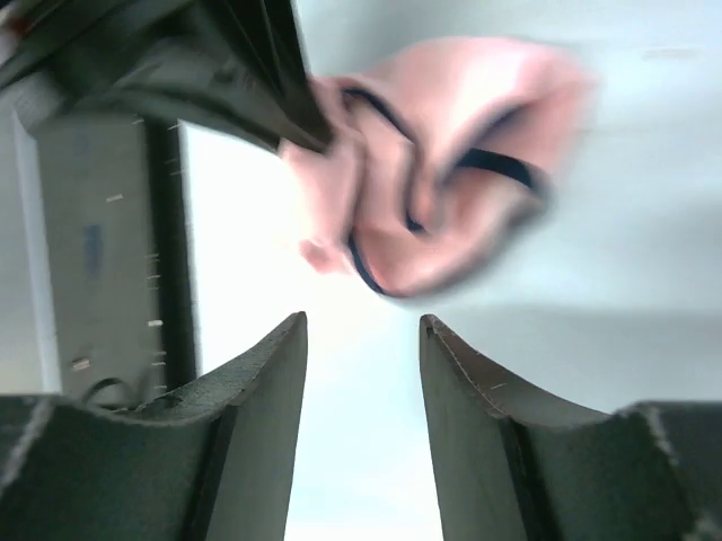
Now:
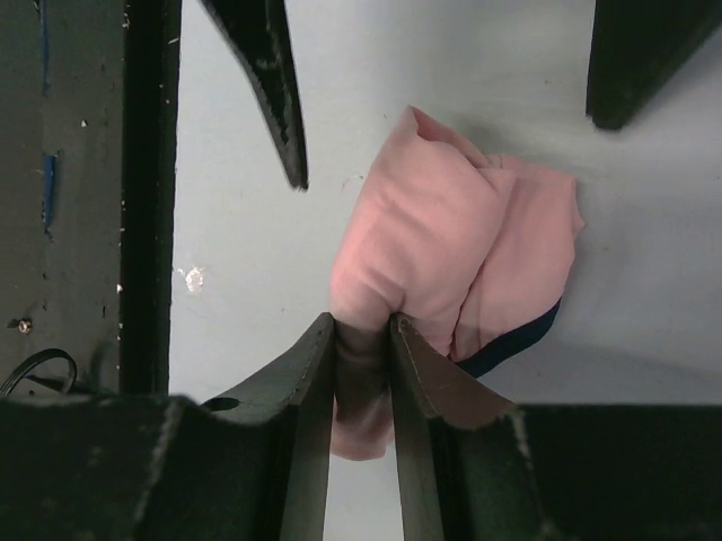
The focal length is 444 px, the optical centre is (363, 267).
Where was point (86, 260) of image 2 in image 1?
[129, 304]
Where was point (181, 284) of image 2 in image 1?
[207, 313]
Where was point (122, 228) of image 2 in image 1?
[157, 275]
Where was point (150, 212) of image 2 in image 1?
[176, 260]
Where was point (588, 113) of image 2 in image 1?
moved
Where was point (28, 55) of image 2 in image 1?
[69, 150]
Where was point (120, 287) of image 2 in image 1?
[160, 322]
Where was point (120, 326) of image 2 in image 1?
[163, 353]
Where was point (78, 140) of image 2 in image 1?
[114, 211]
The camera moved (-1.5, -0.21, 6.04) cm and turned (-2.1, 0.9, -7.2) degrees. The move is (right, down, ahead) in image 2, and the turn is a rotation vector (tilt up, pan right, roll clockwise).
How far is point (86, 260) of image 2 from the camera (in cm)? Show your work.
In image 1: (129, 304)
Lens distortion: small
Without the rotation = (129, 304) rotated by (2.1, -0.9, 7.2) degrees = (119, 258)
Disparity in x = 119 - 86 = 33 px
Pixels from centre = 119 - 363 = -244 px
Depth = (focal length * move right - pixels from centre * move ahead) / disparity = (444 * (-1.5) - (-244) * 6.04) / 33 = (-666 - (-1473.76)) / 33 = 807.76 / 33 = 24.5 cm
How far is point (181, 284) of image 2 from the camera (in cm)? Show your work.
In image 1: (207, 313)
Lens distortion: small
Without the rotation = (207, 313) rotated by (2.1, -0.9, 7.2) degrees = (196, 276)
Disparity in x = 196 - 181 = 15 px
Pixels from centre = 196 - 363 = -167 px
Depth = (focal length * move right - pixels from centre * move ahead) / disparity = (444 * (-1.5) - (-167) * 6.04) / 15 = (-666 - (-1008.68)) / 15 = 342.68 / 15 = 22.8 cm
